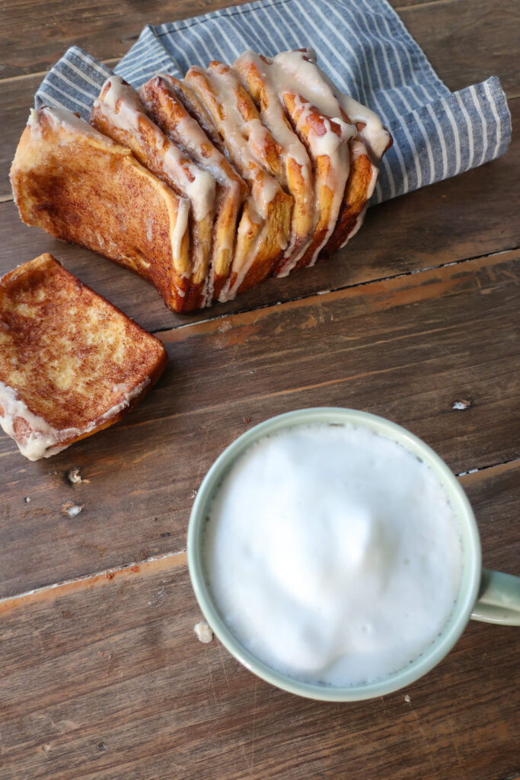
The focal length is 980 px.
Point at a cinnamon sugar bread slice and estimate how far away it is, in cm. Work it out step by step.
Position in the image: (253, 169)
Edge pixels: (223, 64), (267, 274)
Apparent size = √((267 - 223)² + (274 - 64)²) = 215 px
Real size ≈ 10.2 cm
Distance = focal length × real size / apparent size = 980 × 10.2 / 215 = 46.5 cm
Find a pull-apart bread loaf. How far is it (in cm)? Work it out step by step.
Position in the image: (207, 174)
Edge pixels: (14, 193), (382, 155)
Apparent size = √((382 - 14)² + (193 - 155)²) = 370 px
Real size ≈ 17.6 cm
Distance = focal length × real size / apparent size = 980 × 17.6 / 370 = 46.6 cm
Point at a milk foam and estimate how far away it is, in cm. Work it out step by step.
Position in the image: (332, 554)
Edge pixels: (257, 442), (407, 662)
Apparent size = √((407 - 257)² + (662 - 442)²) = 266 px
Real size ≈ 8.9 cm
Distance = focal length × real size / apparent size = 980 × 8.9 / 266 = 32.8 cm
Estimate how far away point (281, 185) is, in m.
0.462
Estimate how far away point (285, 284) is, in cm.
49.6
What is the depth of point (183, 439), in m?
0.453
